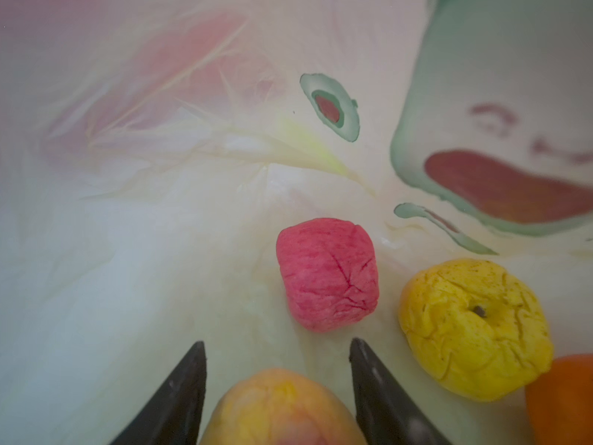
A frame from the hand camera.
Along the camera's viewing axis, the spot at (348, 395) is 7 inches out.
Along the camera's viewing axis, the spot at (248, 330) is 7 inches out.
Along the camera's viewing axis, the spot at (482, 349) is 5 inches out.
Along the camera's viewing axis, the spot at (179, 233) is 9 inches out.
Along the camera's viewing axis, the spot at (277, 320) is 7 inches out.
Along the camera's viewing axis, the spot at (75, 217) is 9 inches out.
